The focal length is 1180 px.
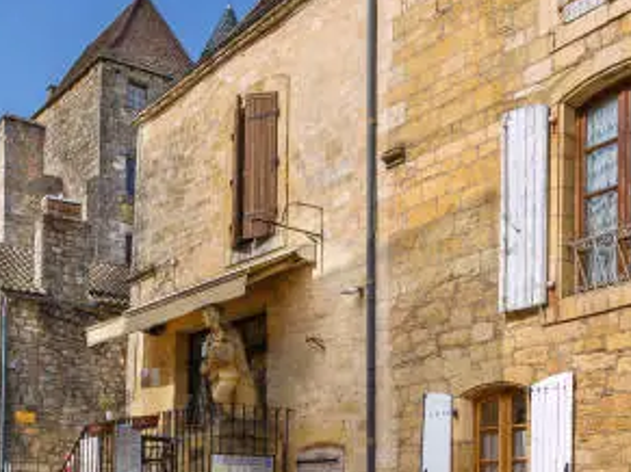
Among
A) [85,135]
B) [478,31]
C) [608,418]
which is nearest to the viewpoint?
[608,418]

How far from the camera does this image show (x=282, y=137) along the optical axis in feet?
42.3

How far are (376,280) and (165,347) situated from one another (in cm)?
499

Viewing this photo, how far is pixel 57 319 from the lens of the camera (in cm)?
2389

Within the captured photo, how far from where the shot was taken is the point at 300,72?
12711 millimetres

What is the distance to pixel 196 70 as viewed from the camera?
14.8 metres

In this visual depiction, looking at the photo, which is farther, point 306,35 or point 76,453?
point 76,453

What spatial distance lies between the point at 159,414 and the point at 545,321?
278 inches

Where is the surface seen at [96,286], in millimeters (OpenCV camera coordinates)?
(-4482, 1046, 24386)

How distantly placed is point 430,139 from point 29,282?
15.4 metres

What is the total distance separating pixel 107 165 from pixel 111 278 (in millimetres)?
2600

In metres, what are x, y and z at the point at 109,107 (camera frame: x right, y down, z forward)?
(-4.52, -2.83, 26.19)

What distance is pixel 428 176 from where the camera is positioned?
10.4 m

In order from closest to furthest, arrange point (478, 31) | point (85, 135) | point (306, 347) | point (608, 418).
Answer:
1. point (608, 418)
2. point (478, 31)
3. point (306, 347)
4. point (85, 135)

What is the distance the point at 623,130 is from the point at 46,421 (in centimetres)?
1726

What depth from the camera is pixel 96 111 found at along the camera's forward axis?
85.7 feet

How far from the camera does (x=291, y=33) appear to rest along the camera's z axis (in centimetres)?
1293

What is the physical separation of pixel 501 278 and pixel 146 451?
19.4 feet

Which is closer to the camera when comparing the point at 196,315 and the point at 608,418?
the point at 608,418

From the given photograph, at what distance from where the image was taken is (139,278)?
16.0 metres

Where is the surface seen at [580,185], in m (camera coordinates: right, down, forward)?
(1.99, -0.38, 8.83)

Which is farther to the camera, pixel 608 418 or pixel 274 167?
pixel 274 167

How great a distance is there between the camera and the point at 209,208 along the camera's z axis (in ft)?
46.9
